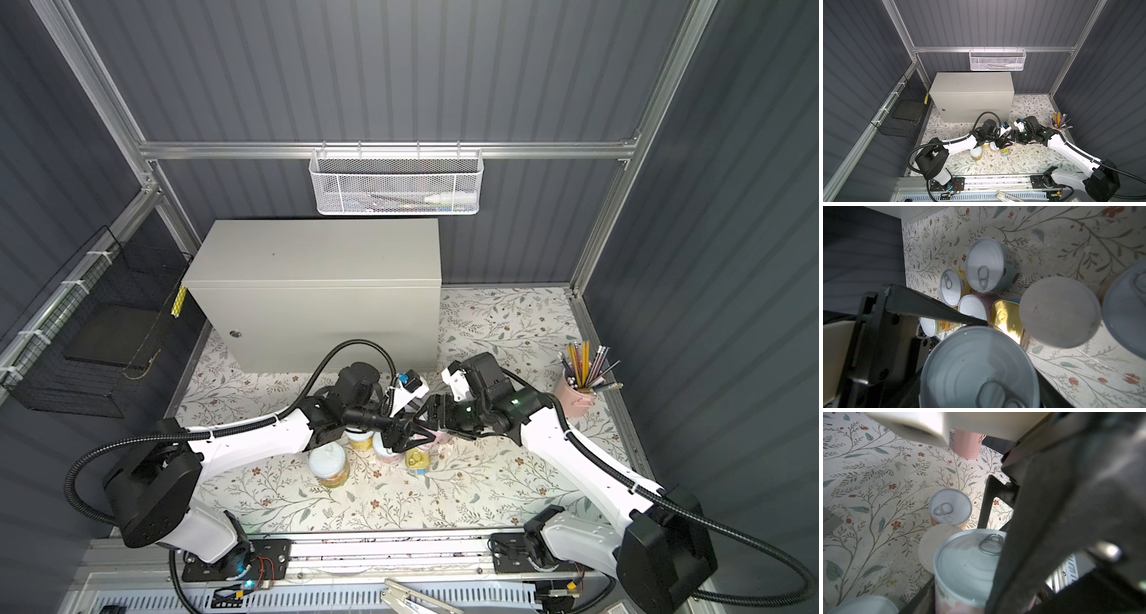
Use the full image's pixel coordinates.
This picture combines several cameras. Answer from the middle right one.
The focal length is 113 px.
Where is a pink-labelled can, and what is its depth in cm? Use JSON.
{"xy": [976, 368], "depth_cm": 7.3}
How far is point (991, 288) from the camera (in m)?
0.170
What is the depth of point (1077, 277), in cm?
14.7
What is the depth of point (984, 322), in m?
0.096
